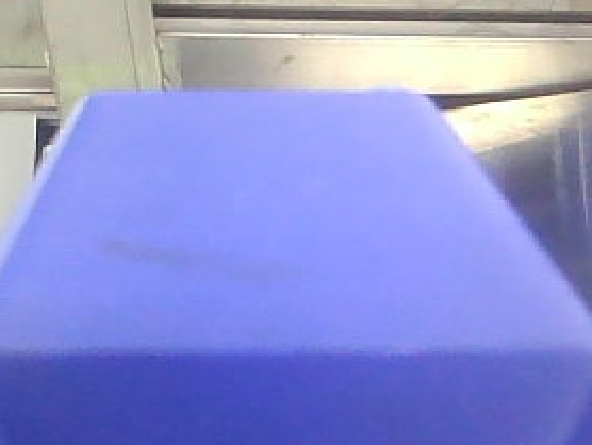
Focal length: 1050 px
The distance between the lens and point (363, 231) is 8.4cm.
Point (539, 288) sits 7.5cm from the camera.
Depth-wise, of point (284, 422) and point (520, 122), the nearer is point (284, 422).
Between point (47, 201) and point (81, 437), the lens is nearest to point (81, 437).
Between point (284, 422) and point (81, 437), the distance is 1.3cm.
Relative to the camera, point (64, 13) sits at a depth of 58.0cm.
